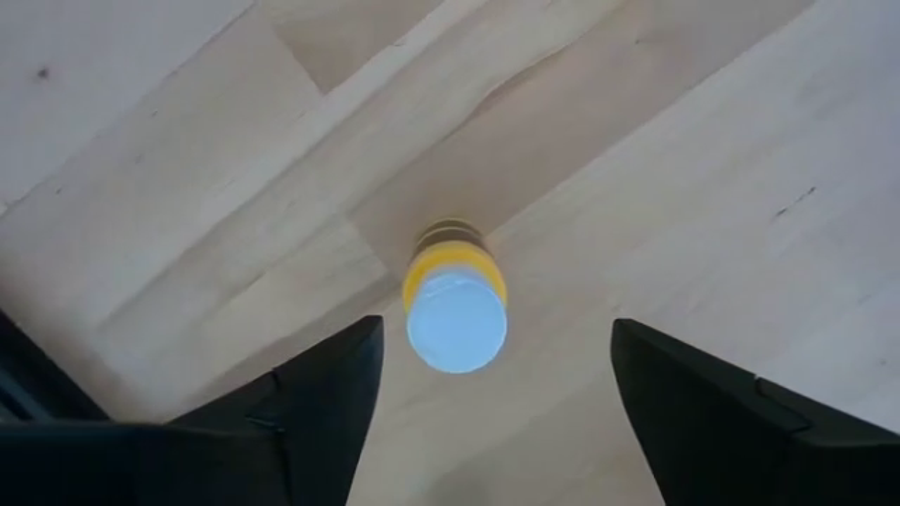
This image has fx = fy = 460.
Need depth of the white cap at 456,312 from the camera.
approx. 12.2 centimeters

